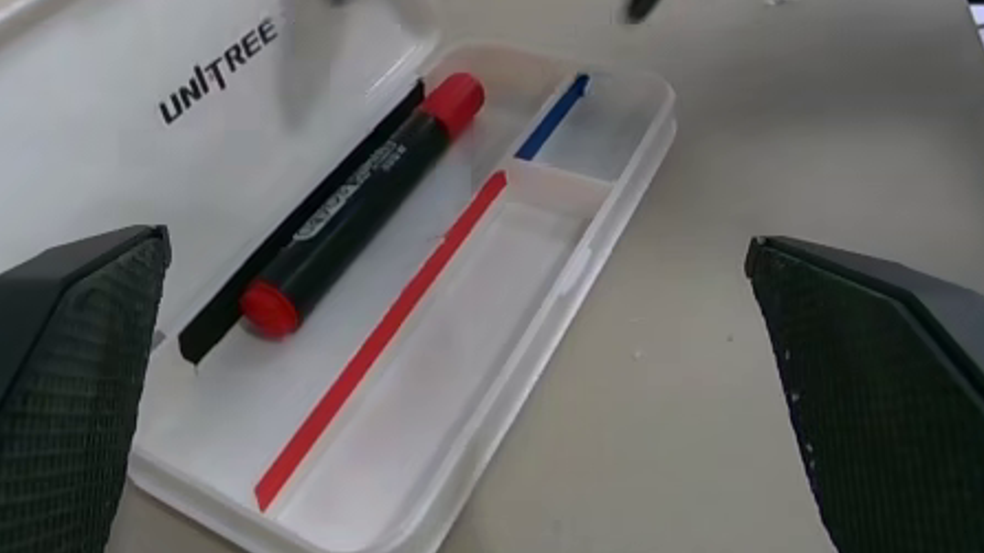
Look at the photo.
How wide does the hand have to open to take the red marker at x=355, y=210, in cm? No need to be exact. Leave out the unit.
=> 2
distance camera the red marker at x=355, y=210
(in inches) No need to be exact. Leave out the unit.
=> 10
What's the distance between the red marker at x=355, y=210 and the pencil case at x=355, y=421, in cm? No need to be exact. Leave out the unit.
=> 7
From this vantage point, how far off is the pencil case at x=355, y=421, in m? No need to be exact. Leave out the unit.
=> 0.22
